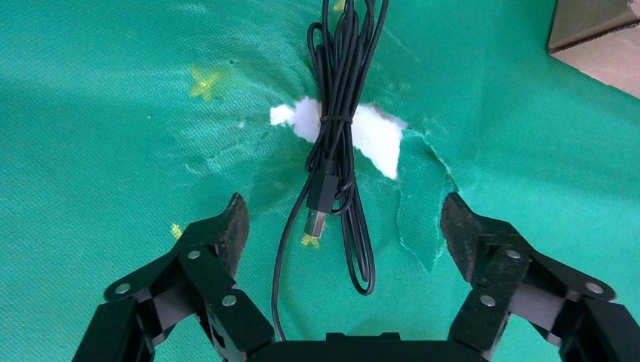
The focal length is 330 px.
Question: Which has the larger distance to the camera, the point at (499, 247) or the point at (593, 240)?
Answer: the point at (593, 240)

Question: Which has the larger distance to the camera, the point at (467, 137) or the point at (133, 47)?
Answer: the point at (467, 137)

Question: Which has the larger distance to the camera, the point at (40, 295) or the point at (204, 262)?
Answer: the point at (40, 295)

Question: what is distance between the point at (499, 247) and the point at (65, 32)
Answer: approx. 7.2 inches

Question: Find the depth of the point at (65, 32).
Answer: approx. 5.2 inches

